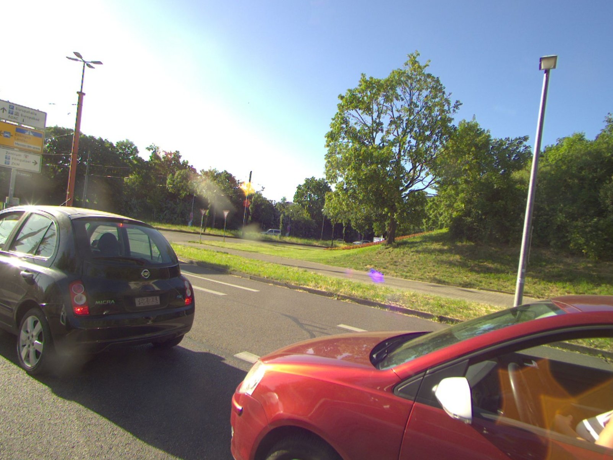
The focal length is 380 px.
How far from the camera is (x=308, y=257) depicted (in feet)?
87.3

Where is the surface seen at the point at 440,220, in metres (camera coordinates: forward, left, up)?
(51.31, -17.99, 1.23)

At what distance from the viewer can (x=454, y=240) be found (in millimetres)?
22695

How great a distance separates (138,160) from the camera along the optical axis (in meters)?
73.8

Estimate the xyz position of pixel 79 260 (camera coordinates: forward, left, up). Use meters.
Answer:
(3.45, 2.11, -0.27)

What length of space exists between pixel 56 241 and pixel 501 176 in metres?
20.2

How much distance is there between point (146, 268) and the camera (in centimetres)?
385

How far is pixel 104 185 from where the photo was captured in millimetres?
63728

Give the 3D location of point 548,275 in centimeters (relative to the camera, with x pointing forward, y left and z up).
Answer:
(1630, -1026, -187)

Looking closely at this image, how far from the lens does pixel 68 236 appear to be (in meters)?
3.49

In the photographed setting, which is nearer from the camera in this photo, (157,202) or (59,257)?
(59,257)

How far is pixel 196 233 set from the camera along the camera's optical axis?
149 ft

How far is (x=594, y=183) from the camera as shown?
64.7 feet

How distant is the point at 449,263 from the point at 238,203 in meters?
64.5

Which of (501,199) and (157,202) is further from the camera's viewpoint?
(157,202)

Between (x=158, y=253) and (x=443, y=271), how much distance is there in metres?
16.3

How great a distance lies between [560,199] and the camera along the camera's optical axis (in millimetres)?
19477

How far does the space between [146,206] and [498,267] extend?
221ft

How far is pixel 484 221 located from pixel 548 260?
391 cm

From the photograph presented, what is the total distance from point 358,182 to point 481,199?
21.5ft

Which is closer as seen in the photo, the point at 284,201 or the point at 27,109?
the point at 27,109

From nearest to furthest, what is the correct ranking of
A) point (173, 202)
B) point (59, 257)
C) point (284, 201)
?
point (59, 257) → point (284, 201) → point (173, 202)

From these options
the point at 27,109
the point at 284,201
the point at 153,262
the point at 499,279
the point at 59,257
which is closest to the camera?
the point at 59,257
